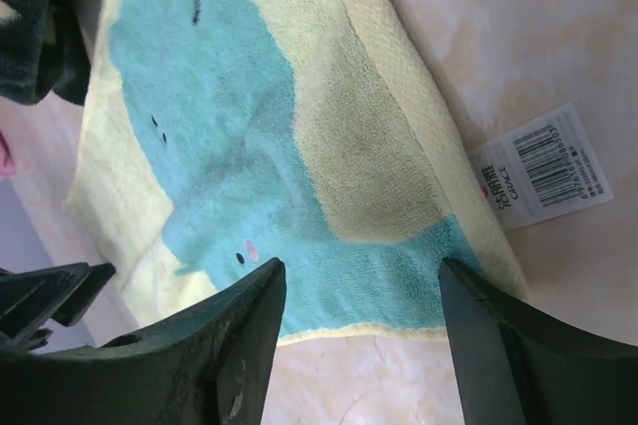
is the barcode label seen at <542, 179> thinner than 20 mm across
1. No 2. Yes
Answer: 1. No
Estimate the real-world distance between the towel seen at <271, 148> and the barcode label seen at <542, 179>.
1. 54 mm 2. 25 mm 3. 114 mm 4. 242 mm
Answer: 3. 114 mm
